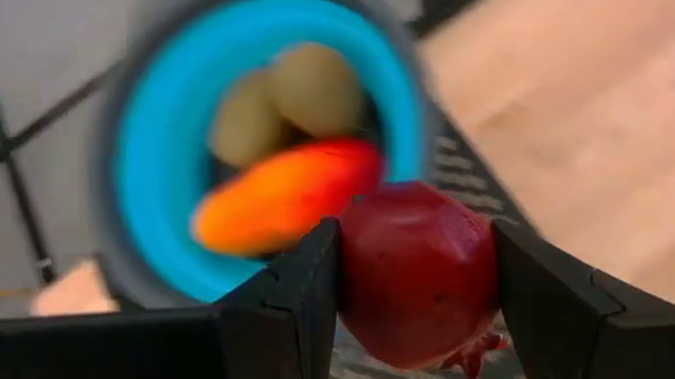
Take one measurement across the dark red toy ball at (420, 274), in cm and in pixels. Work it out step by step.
True size: about 3.6 cm
Edge pixels: (343, 278), (497, 272)
Size in the image = sqrt((497 - 343)^2 + (278 - 272)^2) = 154 px
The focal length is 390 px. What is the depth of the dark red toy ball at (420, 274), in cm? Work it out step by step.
Distance = focal length * true size / size in the image = 390 * 3.6 / 154 = 9.1 cm
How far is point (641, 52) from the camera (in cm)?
38.5
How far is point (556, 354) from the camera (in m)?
0.071
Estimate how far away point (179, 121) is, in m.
0.262
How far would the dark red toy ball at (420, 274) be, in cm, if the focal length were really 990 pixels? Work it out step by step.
Distance = focal length * true size / size in the image = 990 * 3.6 / 154 = 23.1 cm
